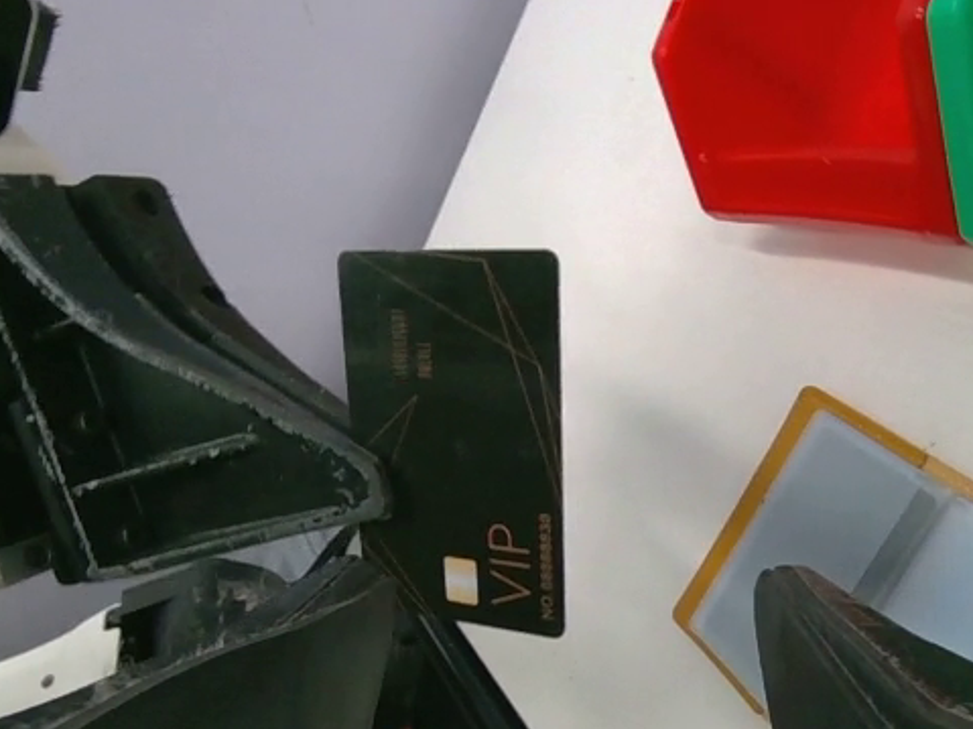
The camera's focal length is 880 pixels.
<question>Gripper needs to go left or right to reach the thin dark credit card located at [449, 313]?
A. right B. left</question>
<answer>B</answer>
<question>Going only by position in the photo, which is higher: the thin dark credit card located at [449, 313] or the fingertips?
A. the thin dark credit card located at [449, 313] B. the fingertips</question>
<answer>A</answer>
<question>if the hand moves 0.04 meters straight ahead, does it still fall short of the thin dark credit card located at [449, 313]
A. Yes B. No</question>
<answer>A</answer>
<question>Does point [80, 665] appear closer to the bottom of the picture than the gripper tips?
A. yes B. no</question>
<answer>A</answer>
